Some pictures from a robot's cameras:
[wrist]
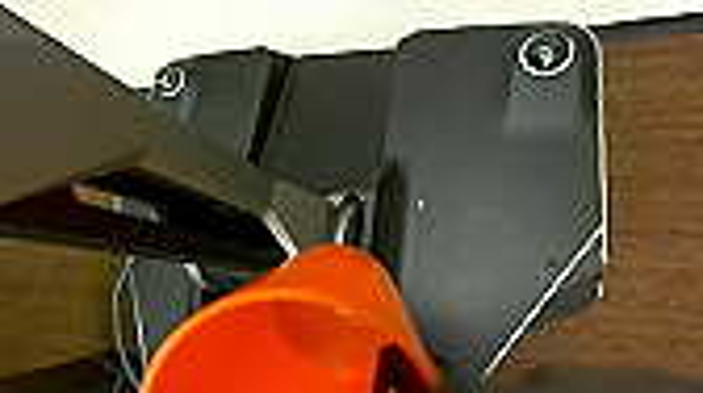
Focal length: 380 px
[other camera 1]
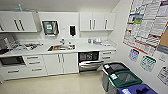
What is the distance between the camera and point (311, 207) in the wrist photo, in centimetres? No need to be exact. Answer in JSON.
{"result_cm": 33}
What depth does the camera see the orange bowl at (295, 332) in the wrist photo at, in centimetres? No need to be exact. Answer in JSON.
{"result_cm": 17}
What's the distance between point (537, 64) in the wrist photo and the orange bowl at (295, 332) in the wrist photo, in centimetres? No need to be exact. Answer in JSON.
{"result_cm": 40}
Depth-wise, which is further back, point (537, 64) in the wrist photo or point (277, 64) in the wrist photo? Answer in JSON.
{"result": "point (277, 64) in the wrist photo"}
